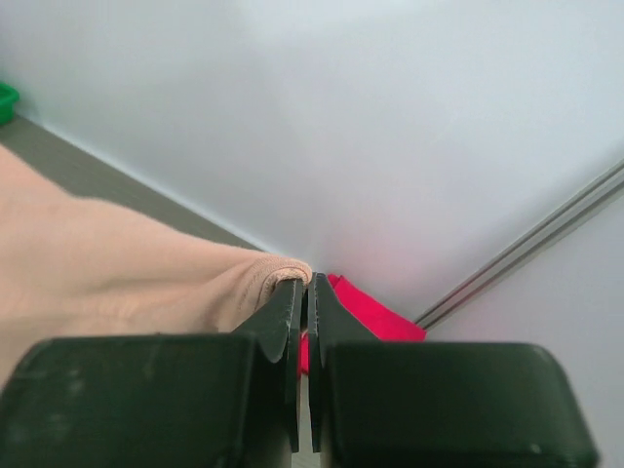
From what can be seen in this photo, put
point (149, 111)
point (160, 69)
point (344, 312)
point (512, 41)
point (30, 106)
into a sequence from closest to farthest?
point (344, 312), point (512, 41), point (160, 69), point (149, 111), point (30, 106)

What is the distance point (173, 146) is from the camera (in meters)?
0.76

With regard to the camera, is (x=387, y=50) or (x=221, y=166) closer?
(x=387, y=50)

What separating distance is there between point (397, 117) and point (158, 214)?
50.8 cm

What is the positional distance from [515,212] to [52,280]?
66.0 cm

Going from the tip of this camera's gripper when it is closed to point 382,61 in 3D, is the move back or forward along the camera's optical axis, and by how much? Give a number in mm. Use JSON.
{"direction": "forward", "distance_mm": 409}

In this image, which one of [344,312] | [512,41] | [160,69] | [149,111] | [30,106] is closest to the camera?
[344,312]

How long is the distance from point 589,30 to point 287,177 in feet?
1.62

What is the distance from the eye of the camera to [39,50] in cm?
69.8

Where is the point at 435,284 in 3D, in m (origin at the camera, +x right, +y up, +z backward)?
(0.256, -0.106, -0.800)

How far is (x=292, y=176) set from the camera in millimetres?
726

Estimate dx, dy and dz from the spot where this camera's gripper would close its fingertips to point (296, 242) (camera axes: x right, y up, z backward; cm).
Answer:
(-3.3, -0.1, -67.9)

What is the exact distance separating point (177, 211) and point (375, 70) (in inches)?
19.41

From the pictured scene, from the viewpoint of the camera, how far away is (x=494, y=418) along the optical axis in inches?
1.20

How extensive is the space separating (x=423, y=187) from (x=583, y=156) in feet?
0.78

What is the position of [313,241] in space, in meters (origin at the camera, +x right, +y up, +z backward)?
(0.000, -0.016, -0.815)

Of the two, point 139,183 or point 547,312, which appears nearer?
point 547,312

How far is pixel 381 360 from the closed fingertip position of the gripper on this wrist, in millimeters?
116

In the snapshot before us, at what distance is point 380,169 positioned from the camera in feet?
2.19

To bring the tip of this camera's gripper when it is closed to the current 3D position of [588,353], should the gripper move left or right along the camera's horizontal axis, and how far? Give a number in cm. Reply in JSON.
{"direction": "right", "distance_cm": 34.5}

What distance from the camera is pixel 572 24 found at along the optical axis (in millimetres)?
469

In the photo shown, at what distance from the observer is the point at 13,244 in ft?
0.70

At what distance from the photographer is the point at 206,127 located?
0.71m

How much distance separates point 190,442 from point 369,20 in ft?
1.96

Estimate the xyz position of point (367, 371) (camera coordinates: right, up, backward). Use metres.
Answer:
(0.005, -0.012, -0.033)

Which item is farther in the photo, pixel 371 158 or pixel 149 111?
pixel 149 111

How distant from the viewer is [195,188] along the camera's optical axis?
81.0 centimetres
